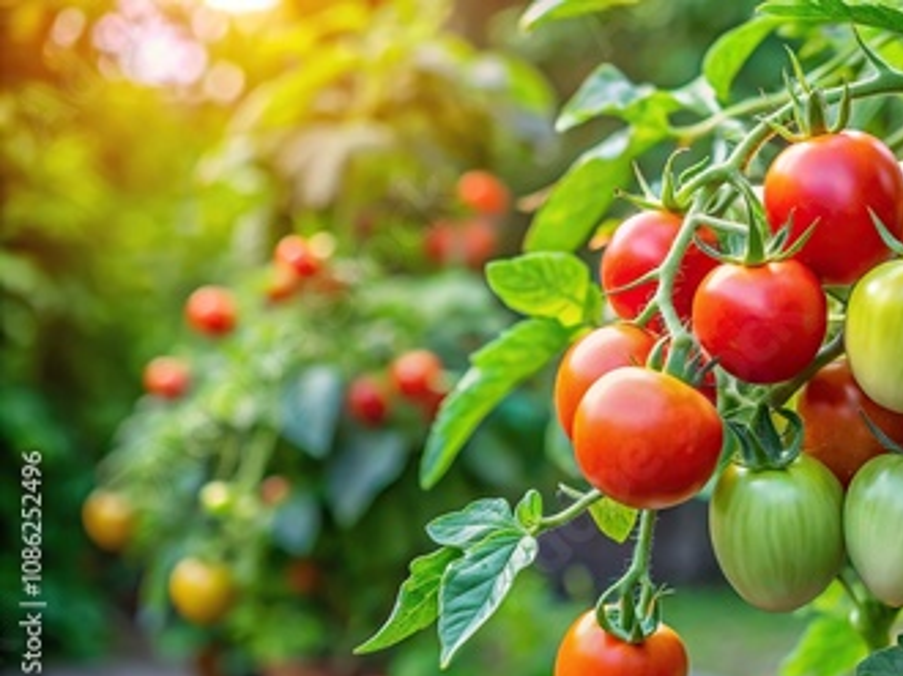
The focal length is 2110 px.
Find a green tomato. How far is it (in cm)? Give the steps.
Pixel: (778, 532)
Opposite edges: (775, 469), (781, 608)
Span in pixels = √((781 − 775)² + (608 − 469)²) = 139 px
Physical span ≈ 5.2 cm
Depth = focal length × physical span / span in pixels = 2110 × 5.2 / 139 = 78.9 cm
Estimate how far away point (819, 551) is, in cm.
78.1
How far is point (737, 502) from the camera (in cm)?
78.5
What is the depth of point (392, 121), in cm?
274.9
